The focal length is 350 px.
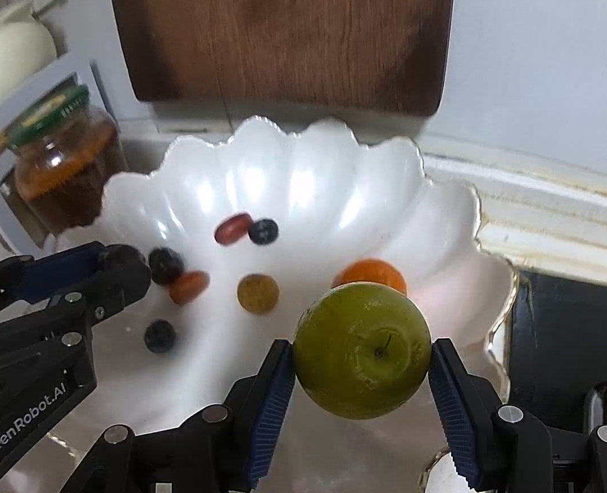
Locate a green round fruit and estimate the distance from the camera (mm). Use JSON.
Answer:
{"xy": [362, 349], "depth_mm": 100}

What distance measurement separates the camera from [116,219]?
0.795 ft

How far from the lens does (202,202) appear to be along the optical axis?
0.27m

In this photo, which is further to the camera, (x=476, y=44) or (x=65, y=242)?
(x=65, y=242)

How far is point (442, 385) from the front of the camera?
93mm

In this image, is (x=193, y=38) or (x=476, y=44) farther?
(x=193, y=38)

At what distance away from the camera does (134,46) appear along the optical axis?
24.1 centimetres

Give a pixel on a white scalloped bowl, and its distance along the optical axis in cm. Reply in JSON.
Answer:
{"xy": [303, 140], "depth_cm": 26.5}

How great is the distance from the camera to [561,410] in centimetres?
14.8

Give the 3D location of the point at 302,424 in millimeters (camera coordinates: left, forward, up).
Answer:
(4, 172, -96)

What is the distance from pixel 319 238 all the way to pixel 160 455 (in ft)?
0.67

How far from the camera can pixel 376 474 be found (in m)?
0.12

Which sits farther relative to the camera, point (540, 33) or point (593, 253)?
point (593, 253)

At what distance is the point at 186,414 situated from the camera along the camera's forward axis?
182 mm

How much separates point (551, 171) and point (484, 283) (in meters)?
0.14

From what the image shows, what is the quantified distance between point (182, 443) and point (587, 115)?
0.928 feet

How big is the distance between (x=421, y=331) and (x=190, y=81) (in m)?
0.25

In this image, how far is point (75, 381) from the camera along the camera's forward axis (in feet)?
0.26

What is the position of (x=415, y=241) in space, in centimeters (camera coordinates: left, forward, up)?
(-7.3, 22.1, 0.3)
